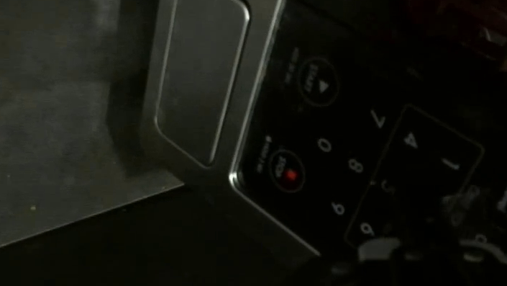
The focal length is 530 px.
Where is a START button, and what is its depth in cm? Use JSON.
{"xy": [318, 82], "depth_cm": 18.6}
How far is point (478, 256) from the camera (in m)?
0.129
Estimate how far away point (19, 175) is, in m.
0.244
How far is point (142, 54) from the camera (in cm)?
26.1
